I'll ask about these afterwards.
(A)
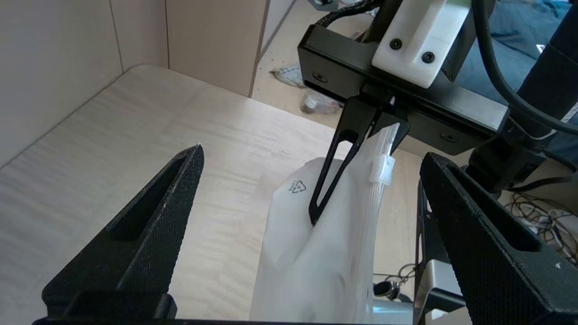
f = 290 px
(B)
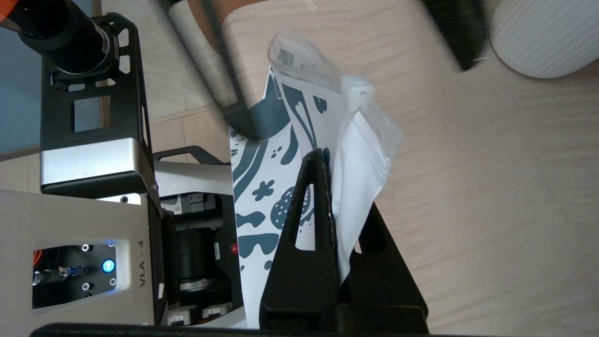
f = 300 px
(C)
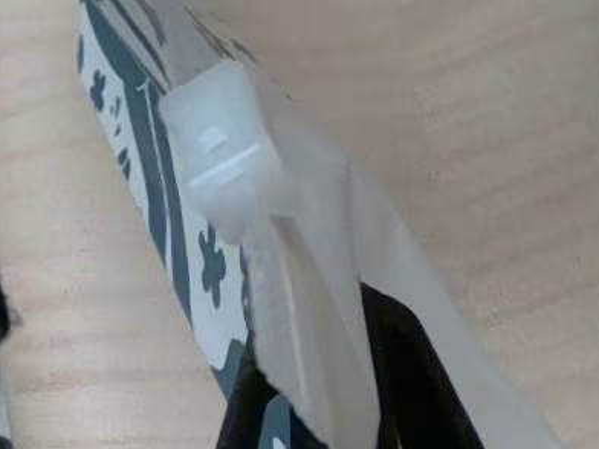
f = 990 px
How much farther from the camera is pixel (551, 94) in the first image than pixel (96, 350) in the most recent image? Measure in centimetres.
13.8
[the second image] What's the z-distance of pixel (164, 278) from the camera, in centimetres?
45.4
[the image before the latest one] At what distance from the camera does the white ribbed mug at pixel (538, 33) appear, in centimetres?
22.4
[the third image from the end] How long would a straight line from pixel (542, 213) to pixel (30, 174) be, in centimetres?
197.0
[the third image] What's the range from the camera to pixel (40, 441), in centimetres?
25.1
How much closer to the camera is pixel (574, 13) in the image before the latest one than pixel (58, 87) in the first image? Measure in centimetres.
10.3
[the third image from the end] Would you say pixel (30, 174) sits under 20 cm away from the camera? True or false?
False
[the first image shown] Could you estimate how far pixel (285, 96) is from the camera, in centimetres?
162.0
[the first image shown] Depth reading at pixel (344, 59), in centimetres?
17.8
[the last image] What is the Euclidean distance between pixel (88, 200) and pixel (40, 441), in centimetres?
6.6
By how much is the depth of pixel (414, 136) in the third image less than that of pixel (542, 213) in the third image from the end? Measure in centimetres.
122.8
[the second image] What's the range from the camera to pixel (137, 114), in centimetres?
46.9
